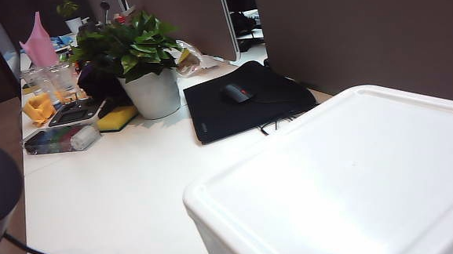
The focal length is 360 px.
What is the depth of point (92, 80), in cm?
111.7
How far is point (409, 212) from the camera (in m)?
0.156
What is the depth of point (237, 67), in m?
1.249
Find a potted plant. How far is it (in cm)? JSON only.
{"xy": [133, 52], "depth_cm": 87.1}
